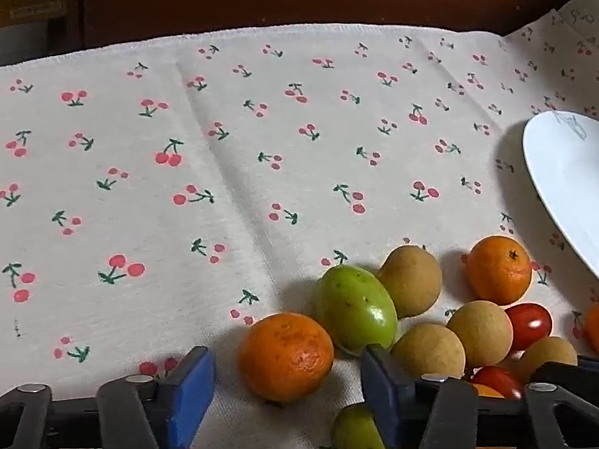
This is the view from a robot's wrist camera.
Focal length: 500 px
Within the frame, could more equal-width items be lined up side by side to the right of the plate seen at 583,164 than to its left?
no
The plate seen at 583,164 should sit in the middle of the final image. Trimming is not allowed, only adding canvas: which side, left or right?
right
